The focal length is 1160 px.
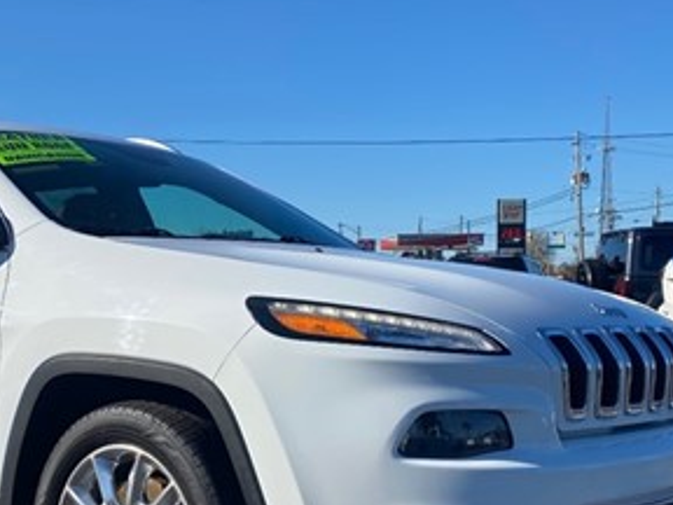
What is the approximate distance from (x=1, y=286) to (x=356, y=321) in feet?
4.20

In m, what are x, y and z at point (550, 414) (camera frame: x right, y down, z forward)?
(0.56, 0.43, 3.12)

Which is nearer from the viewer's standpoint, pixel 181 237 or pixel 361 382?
pixel 361 382

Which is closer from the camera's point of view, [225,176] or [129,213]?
[129,213]

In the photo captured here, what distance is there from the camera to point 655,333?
12.3ft

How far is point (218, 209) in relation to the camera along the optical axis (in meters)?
4.54

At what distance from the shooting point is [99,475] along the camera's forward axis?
11.1ft

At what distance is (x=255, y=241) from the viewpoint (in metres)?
4.21

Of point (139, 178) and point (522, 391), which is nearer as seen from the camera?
point (522, 391)

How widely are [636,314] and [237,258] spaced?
51.2 inches

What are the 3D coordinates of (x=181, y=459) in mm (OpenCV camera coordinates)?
(-432, 576, 3177)

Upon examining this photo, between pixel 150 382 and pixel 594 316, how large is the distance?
1324 millimetres

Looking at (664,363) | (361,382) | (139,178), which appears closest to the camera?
(361,382)

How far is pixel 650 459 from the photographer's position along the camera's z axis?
3.37 meters

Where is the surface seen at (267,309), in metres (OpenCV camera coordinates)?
(-0.19, 0.16, 3.15)

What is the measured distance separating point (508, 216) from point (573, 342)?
198 feet

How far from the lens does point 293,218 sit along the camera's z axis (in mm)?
4876

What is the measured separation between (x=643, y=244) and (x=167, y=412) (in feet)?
47.0

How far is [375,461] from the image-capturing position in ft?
9.67

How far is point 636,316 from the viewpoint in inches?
148

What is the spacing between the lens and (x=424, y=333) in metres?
3.09

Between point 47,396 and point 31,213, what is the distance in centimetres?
64

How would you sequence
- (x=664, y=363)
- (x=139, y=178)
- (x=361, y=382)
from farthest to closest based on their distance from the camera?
(x=139, y=178), (x=664, y=363), (x=361, y=382)
